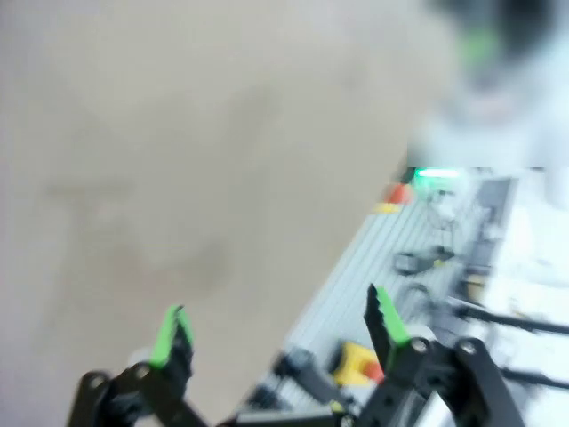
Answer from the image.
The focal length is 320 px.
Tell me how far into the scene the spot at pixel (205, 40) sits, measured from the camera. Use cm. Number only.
30.2
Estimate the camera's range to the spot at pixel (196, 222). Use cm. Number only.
30.8
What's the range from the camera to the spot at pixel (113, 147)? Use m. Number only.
0.260
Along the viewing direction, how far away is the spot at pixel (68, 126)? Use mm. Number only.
235
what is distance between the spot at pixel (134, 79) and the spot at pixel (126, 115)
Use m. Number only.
0.037
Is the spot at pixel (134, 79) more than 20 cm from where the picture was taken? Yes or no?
yes
